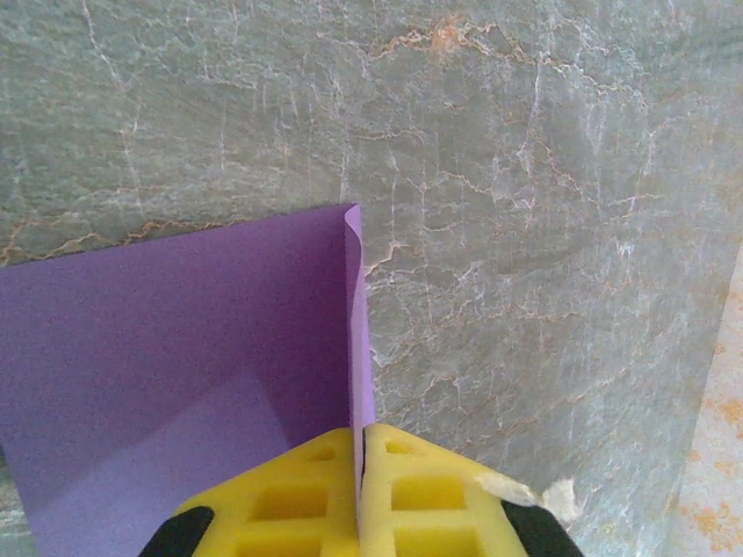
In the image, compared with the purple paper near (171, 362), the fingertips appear lower.
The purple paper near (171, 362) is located 5.0 cm from the end effector's fingertips.
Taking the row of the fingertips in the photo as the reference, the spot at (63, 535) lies below it.
